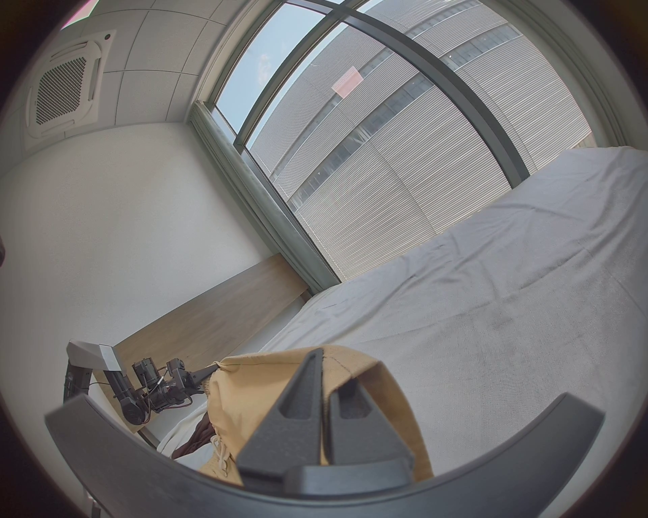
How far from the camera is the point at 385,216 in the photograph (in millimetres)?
1067

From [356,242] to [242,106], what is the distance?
175.8cm

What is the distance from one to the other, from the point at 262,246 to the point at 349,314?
1.073 metres

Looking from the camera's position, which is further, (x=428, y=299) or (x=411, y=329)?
(x=428, y=299)

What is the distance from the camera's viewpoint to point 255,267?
1250mm

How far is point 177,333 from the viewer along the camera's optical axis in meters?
0.719

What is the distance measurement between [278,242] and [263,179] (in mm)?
595

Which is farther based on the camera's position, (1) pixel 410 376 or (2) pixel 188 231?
(2) pixel 188 231

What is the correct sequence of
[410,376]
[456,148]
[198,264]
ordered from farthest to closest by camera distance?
[198,264]
[456,148]
[410,376]

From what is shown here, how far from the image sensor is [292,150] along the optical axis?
4.039 ft

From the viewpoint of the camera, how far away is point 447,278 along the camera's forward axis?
1.402 ft

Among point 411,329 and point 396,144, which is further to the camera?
point 396,144

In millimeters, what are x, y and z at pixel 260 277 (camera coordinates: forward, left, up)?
(1225, 454, -133)

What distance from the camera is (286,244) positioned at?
1.345 meters

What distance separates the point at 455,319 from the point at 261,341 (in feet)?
3.602

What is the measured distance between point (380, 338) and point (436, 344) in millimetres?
160

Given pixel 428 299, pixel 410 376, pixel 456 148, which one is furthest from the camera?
pixel 456 148

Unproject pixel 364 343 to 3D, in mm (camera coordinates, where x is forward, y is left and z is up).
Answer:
(430, -111, -223)

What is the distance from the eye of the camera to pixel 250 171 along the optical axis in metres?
1.304

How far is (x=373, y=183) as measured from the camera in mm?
1030

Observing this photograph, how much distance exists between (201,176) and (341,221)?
135.1cm

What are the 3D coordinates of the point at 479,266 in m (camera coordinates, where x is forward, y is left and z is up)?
(0.356, -0.403, -0.018)

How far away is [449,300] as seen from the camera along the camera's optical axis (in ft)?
1.135
